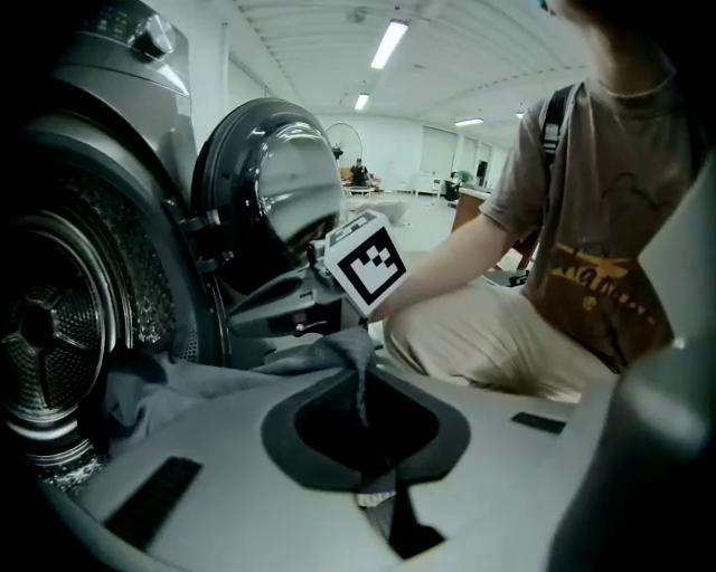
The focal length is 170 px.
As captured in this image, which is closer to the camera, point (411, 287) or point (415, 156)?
point (411, 287)

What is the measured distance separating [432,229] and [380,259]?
2827mm

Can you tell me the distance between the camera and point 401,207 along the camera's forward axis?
2.428 metres

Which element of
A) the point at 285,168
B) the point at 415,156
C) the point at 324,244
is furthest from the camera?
the point at 415,156

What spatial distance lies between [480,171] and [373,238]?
6.803m

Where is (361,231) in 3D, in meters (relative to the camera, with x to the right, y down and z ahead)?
(0.003, -0.041, 0.128)

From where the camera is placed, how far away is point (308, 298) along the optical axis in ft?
0.490

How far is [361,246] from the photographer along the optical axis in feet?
0.428

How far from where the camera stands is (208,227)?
0.188 metres

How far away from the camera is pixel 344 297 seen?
14.0cm

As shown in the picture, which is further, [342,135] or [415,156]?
[415,156]

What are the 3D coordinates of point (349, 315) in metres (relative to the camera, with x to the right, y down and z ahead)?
(-0.008, 0.028, 0.149)

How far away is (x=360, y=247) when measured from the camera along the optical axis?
0.428 ft

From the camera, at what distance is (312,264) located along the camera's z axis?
0.588 ft

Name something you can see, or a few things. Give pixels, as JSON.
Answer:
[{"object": "cloth", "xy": [180, 384]}]

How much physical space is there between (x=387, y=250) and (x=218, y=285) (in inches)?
11.83

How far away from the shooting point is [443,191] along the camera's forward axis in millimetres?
5207

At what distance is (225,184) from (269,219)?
0.086 meters
